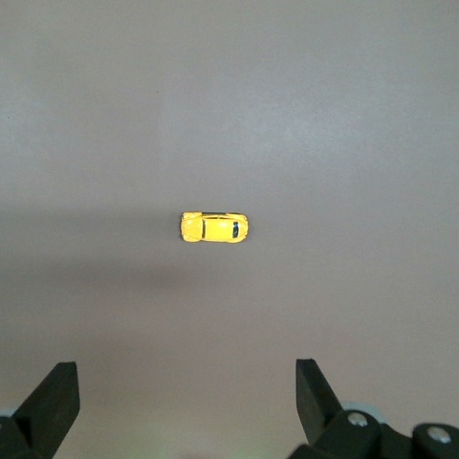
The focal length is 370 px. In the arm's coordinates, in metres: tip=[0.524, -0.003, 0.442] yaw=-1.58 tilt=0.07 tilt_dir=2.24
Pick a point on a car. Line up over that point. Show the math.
Car: pixel (214, 228)
Where the gripper would land: (217, 227)
Gap right in the image ≈ -0.004 m
Gap up in the image ≈ 0.000 m
Image right, in the arm's axes = (cos(yaw), sin(yaw)) = (cos(-1.58), sin(-1.58)) = (-0.009, -1.000)
Image up, in the arm's axes = (-sin(yaw), cos(yaw)) = (1.000, -0.009)
Move = gap right × image right + gap up × image up = -0.004 × (-0.009, -1.000) + 0.000 × (1.000, -0.009) = (0.000, 0.004) m
Goal = tip + move = (0.524, -0.003) + (0.000, 0.004) = (0.524, 0.001) m
Distance to move = √(0.000² + 0.004²) = 0.004 m
Lined up to begin with (within 0.02 m)? 0.004 < 0.02, so yes
